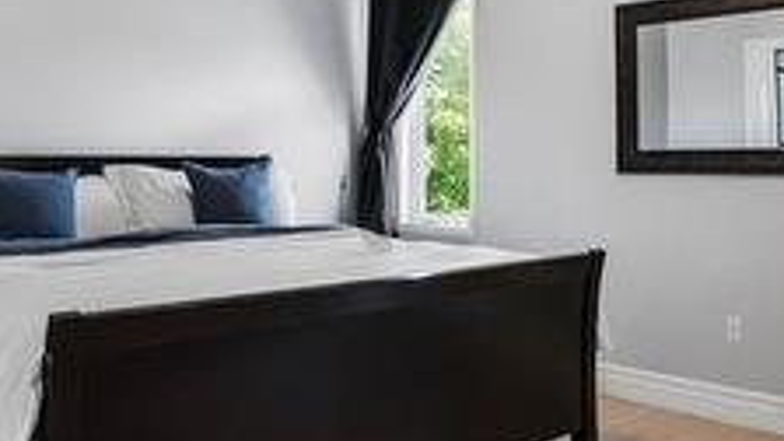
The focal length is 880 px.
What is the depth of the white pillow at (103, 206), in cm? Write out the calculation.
Opposite edges: (98, 174), (98, 237)
Real span ≈ 27.6 cm
Span in pixels = 237 - 174 = 63 px
Depth = focal length × real span / span in pixels = 880 × 27.6 / 63 = 385.5 cm
